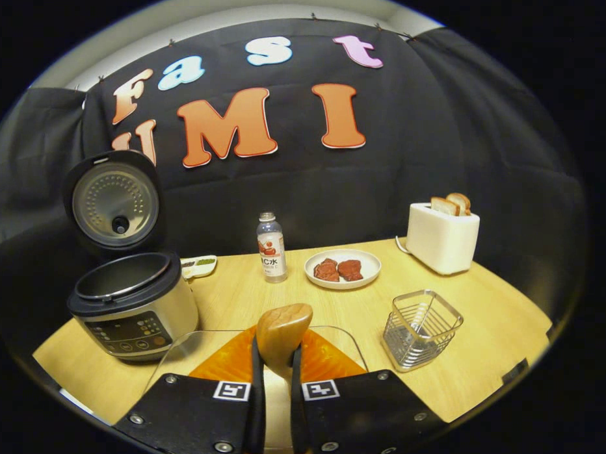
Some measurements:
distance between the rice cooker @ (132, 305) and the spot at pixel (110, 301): 3.9 cm
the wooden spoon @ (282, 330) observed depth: 9.6 cm
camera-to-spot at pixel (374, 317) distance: 30.5 cm
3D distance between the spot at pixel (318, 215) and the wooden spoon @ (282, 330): 59.6 cm
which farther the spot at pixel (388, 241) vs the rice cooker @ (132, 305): the spot at pixel (388, 241)
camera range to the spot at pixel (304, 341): 11.4 cm
